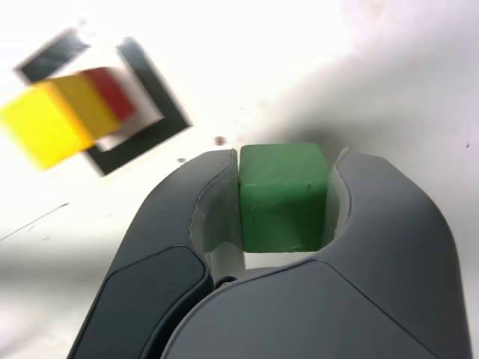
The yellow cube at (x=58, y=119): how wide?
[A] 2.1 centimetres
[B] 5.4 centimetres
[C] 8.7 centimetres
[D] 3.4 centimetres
B
